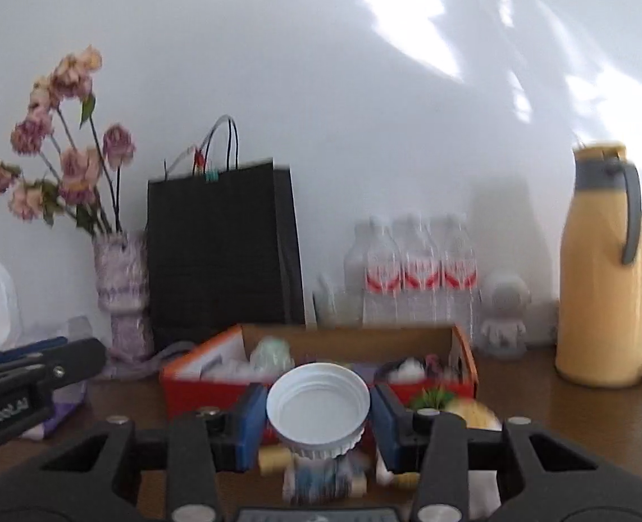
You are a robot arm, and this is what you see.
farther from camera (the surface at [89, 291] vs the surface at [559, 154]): surface at [89, 291]
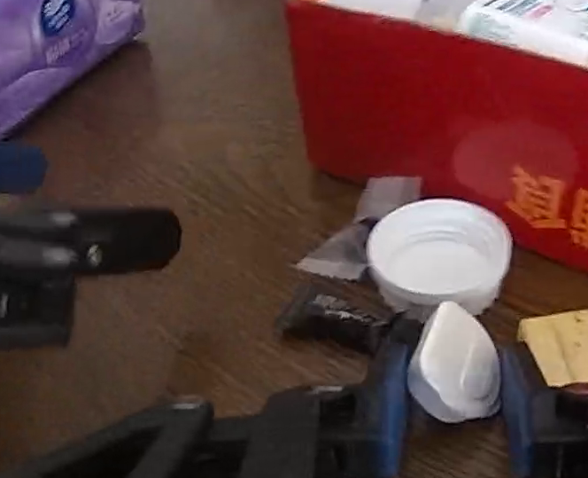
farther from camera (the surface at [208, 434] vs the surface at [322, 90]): surface at [322, 90]
